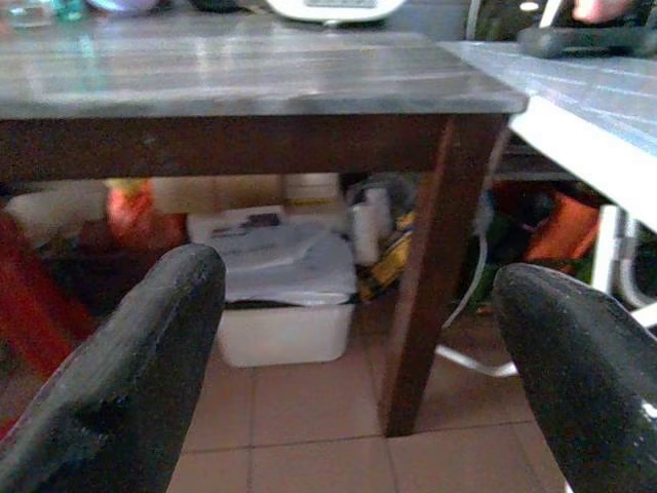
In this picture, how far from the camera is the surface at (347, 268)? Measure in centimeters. 89.2 cm
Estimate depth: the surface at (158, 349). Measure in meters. 0.066 m
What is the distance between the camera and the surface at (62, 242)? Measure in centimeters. 101.4 cm
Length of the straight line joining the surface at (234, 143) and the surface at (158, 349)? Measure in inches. 14.7 in
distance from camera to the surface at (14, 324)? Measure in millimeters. 671 mm
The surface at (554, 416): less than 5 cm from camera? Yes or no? no
